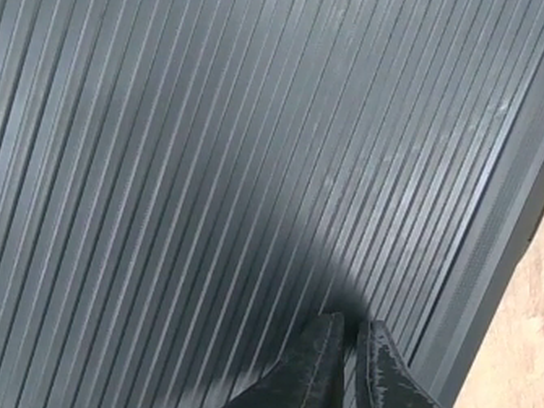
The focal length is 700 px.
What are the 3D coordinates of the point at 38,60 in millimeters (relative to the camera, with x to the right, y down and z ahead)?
(-39, -24, 127)

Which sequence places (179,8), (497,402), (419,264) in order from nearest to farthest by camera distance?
(179,8)
(419,264)
(497,402)

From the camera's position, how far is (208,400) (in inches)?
5.91

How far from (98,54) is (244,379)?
0.232 ft

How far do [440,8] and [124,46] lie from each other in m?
0.060

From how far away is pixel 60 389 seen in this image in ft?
0.474

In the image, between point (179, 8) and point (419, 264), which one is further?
point (419, 264)

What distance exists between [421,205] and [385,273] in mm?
17

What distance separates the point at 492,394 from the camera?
0.935ft

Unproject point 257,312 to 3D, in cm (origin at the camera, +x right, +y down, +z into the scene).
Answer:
(-0.2, 2.2, 14.7)

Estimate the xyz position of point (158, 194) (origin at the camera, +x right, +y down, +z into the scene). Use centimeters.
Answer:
(-2.1, -0.2, 13.7)

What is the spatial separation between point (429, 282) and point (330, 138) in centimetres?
3.9

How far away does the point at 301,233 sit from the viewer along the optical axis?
0.470 feet

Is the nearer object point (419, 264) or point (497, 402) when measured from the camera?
point (419, 264)

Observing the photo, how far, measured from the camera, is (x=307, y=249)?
0.144 metres

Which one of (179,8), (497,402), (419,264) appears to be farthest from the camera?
(497,402)

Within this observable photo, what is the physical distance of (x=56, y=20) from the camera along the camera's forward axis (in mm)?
126

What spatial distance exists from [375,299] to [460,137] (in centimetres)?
3.9

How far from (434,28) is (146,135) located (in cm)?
5.9

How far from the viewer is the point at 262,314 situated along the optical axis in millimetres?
147

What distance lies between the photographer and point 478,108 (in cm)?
14.2

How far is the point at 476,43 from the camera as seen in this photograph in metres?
0.138

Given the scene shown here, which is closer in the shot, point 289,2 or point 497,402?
point 289,2
